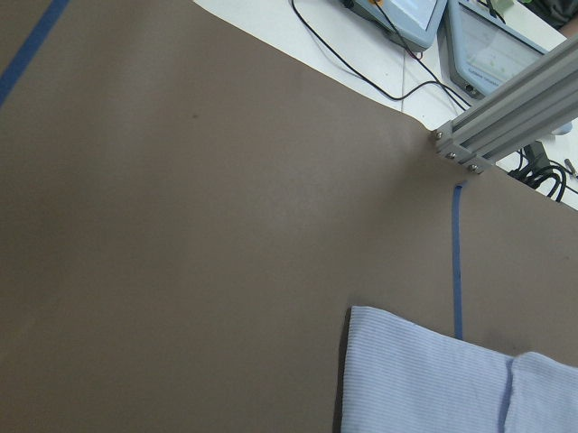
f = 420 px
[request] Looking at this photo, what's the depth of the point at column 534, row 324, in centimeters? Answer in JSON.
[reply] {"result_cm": 42.6}
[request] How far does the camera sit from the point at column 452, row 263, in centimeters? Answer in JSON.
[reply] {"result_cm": 40.2}
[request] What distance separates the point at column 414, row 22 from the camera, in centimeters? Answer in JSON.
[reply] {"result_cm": 68.7}
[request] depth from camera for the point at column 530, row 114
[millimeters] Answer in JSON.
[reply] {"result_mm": 386}
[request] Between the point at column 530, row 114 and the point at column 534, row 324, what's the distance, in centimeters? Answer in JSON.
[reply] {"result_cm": 21.0}
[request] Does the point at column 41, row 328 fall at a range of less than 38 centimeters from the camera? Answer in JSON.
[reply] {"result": true}
